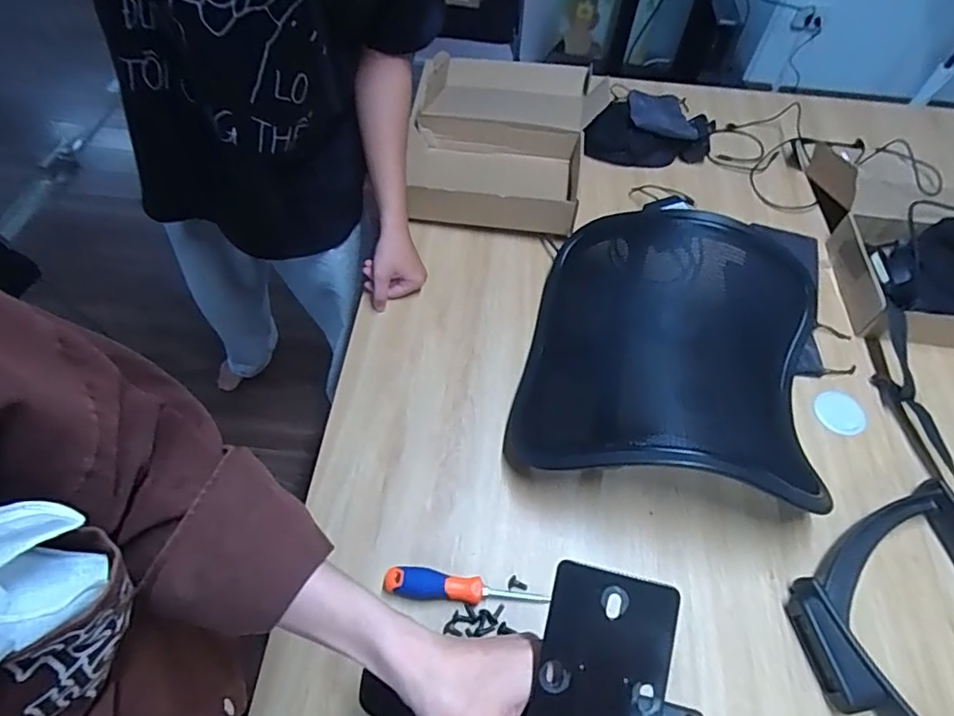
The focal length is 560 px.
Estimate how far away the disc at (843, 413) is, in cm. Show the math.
Edges: (814, 413), (864, 413)
Physical span ≈ 7.0 cm
Span in the image = 864 - 814 = 50 px
Depth = focal length × physical span / span in the image = 560 × 7.0 / 50 = 78.4 cm
